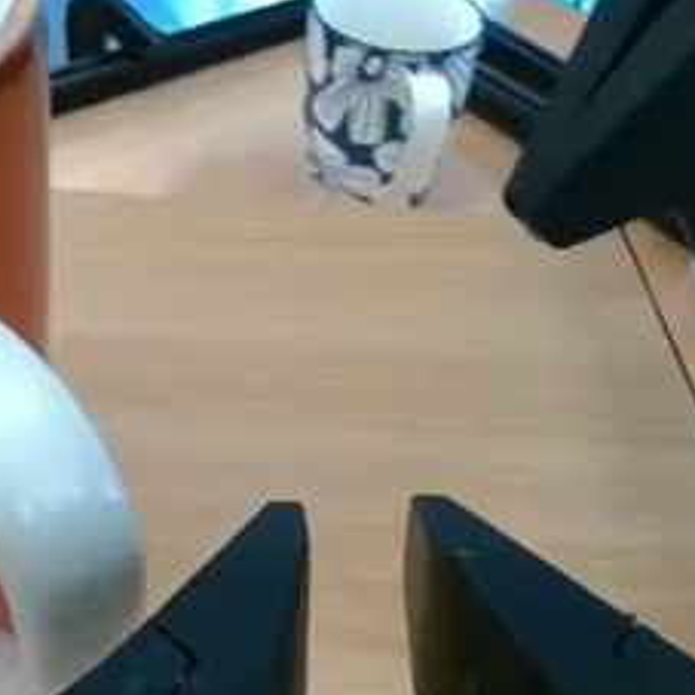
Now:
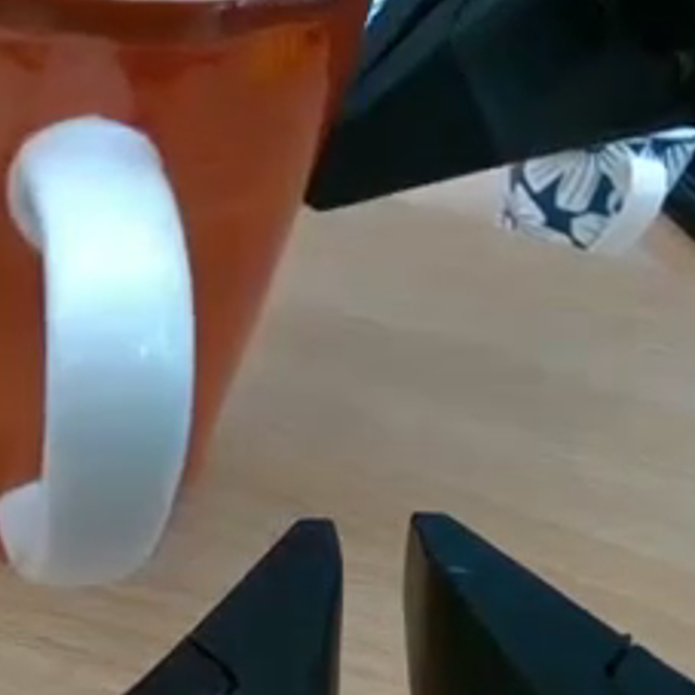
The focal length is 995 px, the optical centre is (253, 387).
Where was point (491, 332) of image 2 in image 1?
[245, 318]
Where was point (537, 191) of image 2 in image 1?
[331, 130]
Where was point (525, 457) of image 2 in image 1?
[289, 449]
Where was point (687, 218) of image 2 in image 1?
[501, 118]
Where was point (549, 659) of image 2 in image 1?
on the gripper
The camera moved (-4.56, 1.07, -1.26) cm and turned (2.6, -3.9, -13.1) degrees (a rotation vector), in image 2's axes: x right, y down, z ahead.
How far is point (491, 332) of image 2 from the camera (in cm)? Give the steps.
Same point in image 1: (245, 318)
Lens distortion: small
Corrected for the turn = (245, 318) rotated by (-2.6, 3.9, 13.1) degrees = (323, 370)
Disparity in x = 323 - 491 = -168 px
Pixels from centre = 323 - 253 = 70 px
Depth = (focal length · move right - pixels from centre · move ahead) / disparity = (995 · (-4.56) - 70 · (-1.26)) / (-168) = (-4537.2 - (-88.2)) / (-168) = -4449 / (-168) = 26.5 cm
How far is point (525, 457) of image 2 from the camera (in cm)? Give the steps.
Same point in image 1: (289, 449)
Lens distortion: small
Corrected for the turn = (289, 449) rotated by (-2.6, 3.9, 13.1) degrees = (336, 509)
Disparity in x = 336 - 525 = -189 px
Pixels from centre = 336 - 253 = 83 px
Depth = (focal length · move right - pixels from centre · move ahead) / disparity = (995 · (-4.56) - 83 · (-1.26)) / (-189) = (-4537.2 - (-104.58)) / (-189) = -4432.62 / (-189) = 23.5 cm
